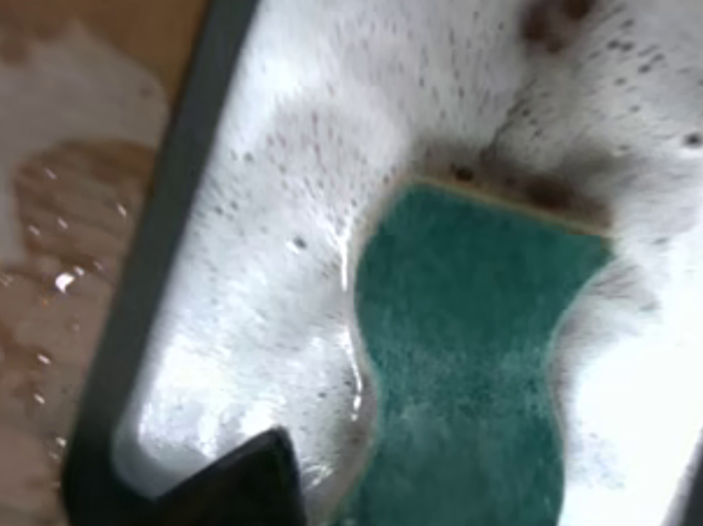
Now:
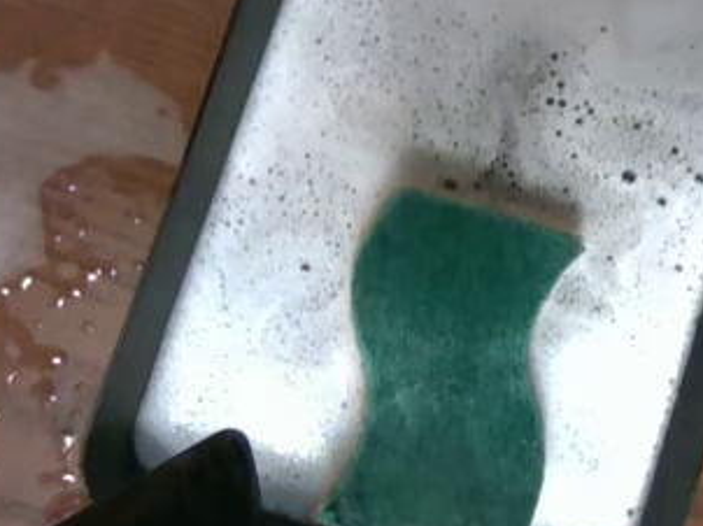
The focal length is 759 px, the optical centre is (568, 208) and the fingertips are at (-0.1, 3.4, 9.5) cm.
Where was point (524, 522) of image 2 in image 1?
out of view
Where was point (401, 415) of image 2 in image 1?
[409, 433]
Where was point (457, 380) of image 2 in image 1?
[468, 400]
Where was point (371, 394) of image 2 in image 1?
[378, 406]
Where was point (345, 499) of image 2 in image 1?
[349, 520]
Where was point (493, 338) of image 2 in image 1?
[509, 352]
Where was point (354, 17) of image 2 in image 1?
out of view
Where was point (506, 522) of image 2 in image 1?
out of view
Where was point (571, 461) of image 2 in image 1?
[594, 475]
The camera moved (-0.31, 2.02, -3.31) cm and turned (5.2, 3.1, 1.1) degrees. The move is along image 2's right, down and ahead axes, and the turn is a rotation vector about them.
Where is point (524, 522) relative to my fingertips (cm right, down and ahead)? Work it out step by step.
Same point in image 1: out of view, so can't triangulate
Depth: about 25.5 cm
Right of the camera = (x - centre x) * depth / focal length = (524 - 568) * 25.5 / 759 = -1.5 cm
Down from the camera = (y - centre y) * depth / focal length = (522 - 208) * 25.5 / 759 = 10.5 cm
From the fingertips = (right, down, depth) - fingertips = (-1.5, 10.5, 25.5) - (-0.1, 3.4, 9.5) = (-1.4, 7.1, 16.0) cm
Between the fingers? no
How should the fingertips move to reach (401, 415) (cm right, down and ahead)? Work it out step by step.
Same point in image 1: (409, 433)
Lens distortion: small
Corrected for the turn = (409, 433) rotated by (-5.2, -3.1, -1.1) degrees = (365, 517)
Disparity in y = 517 - 415 = 102 px
Pixels from centre = 517 - 208 = 309 px
Depth = (focal length * move down - pixels from centre * move ahead) / disparity = (759 * 2.02 - 309 * (-3.31)) / 102 = (1533.18 - (-1022.79)) / 102 = 2555.97 / 102 = 25.1 cm
Right of the camera = (x - centre x) * depth / focal length = (401 - 568) * 25.1 / 759 = -5.5 cm
Down from the camera = (y - centre y) * depth / focal length = (415 - 208) * 25.1 / 759 = 6.8 cm
From the fingertips = (right, down, depth) - fingertips = (-5.5, 6.8, 25.1) - (-0.1, 3.4, 9.5) = (-5.4, 3.4, 15.6) cm
Between the fingers? no
